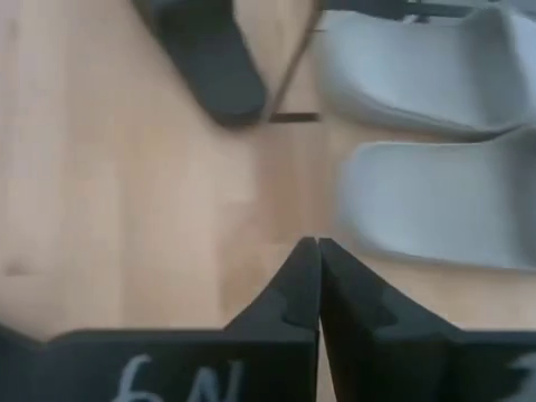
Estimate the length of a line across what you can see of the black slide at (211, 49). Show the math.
Physical size ~ 7.9 cm
Edges: (180, 70), (239, 31)
Apparent size = sqrt((239 - 180)**2 + (70 - 31)**2) = 71 px
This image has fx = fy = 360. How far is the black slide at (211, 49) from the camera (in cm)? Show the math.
Depth = focal length * physical size / apparent size = 360 * 7.9 / 71 = 40.1 cm
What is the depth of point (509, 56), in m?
0.287
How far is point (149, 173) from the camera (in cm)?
37.0
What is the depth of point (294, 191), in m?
0.405
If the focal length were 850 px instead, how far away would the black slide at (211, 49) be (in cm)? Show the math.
Depth = focal length * physical size / apparent size = 850 * 7.9 / 71 = 94.6 cm
